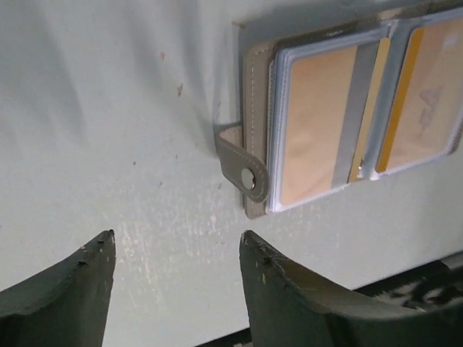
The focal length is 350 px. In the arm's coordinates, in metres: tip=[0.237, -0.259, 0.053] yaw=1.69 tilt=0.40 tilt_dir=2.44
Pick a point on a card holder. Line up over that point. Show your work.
Card holder: pixel (361, 88)
Where the gripper would land: (152, 184)
Gap right in the picture ≈ 0.108 m
Gap up in the picture ≈ 0.045 m
Picture right, in the arm's axes = (cos(yaw), sin(yaw)) = (cos(1.69), sin(1.69)) = (-0.119, 0.993)
Picture up, in the arm's axes = (-sin(yaw), cos(yaw)) = (-0.993, -0.119)
Move = gap right × picture right + gap up × picture up = 0.108 × (-0.119, 0.993) + 0.045 × (-0.993, -0.119) = (-0.058, 0.102) m
Goal = tip + move = (0.237, -0.259) + (-0.058, 0.102) = (0.179, -0.157) m
Length of the move = √((-0.058)² + 0.102²) = 0.117 m
Already lined up (within 0.02 m)? 0.117 ≥ 0.02, so no
